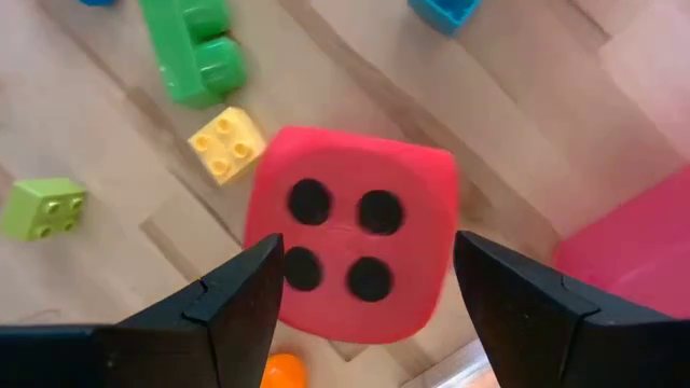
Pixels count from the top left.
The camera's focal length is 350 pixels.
(1) Tell me if the gripper is on the right or left side of the yellow brick at (x=225, y=142) as shown in the photo.
Solution: right
(2) Based on this photo, does the end effector appear left of the green brick at (x=199, y=54)? True or false?
Solution: false
